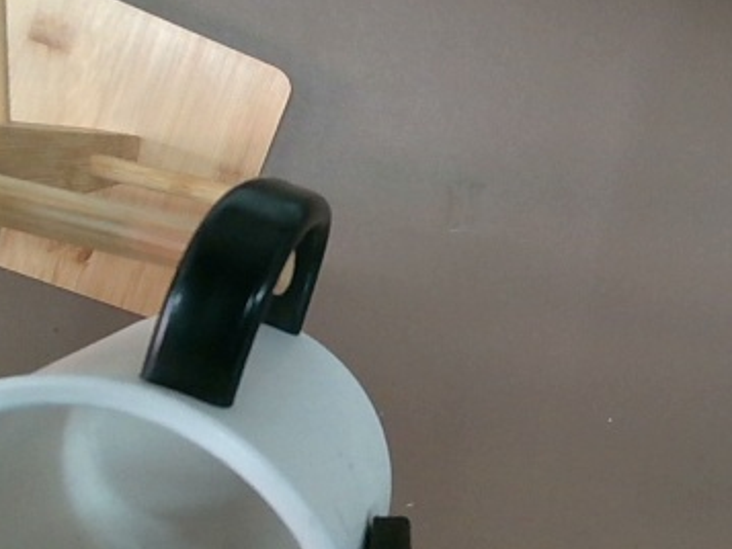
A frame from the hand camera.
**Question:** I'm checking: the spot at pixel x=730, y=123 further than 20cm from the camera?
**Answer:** Yes.

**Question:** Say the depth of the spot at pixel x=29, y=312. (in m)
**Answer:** 0.461m.

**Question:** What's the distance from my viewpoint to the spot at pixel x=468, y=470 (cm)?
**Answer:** 51.3cm.

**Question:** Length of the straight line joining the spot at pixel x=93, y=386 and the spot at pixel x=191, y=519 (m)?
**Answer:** 0.092m.

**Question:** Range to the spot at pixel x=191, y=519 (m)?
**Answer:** 0.201m.

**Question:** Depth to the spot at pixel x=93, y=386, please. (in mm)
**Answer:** 121mm.

